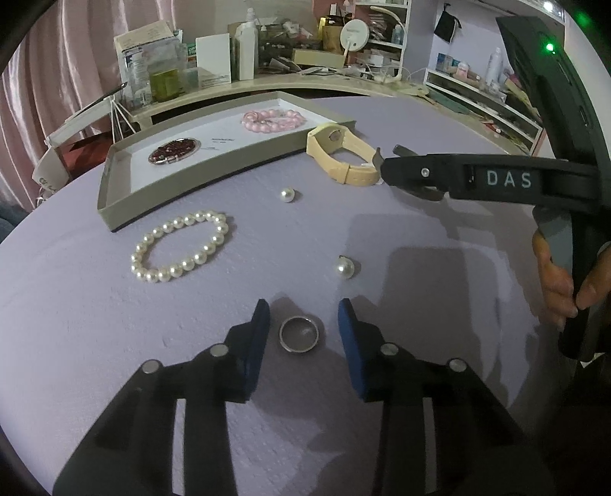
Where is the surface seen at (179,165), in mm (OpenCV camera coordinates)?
(-141, -95, 226)

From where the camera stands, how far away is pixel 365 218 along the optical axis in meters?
0.18

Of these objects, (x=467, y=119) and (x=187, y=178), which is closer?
(x=187, y=178)

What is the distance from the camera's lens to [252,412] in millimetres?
93

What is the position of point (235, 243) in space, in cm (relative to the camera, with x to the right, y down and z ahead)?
(-4.8, -0.4, 16.0)

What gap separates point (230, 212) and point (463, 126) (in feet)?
1.98

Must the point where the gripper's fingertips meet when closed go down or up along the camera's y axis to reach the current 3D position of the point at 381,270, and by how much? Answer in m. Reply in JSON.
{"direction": "up", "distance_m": 0.021}

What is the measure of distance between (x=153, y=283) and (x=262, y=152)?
0.15m

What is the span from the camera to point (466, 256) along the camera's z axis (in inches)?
6.34

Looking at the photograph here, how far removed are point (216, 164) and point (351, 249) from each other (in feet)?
0.45

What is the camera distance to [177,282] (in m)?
0.14

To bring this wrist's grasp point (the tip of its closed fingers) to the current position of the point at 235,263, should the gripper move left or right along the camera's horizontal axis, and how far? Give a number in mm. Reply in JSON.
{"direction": "left", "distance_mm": 45}

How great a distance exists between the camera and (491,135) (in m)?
0.48

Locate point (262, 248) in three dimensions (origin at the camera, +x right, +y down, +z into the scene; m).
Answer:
(-0.028, -0.001, 0.158)

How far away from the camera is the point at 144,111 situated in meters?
0.44

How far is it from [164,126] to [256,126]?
15.2 cm

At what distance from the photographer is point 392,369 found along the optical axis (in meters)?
0.07

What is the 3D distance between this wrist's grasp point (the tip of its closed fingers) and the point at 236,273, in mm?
49

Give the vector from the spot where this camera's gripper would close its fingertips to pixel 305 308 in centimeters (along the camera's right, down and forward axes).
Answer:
(0.1, -0.1, 0.2)

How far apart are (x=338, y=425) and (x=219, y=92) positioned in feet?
2.42

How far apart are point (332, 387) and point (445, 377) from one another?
6.1 cm

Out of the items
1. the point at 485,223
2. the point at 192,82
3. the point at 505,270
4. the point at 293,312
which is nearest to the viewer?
the point at 293,312

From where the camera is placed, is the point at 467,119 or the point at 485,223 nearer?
the point at 485,223

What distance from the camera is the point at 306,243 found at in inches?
6.38

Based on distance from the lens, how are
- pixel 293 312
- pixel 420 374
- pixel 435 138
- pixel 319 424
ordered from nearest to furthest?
pixel 420 374, pixel 319 424, pixel 293 312, pixel 435 138

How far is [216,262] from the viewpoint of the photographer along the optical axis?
0.15 m
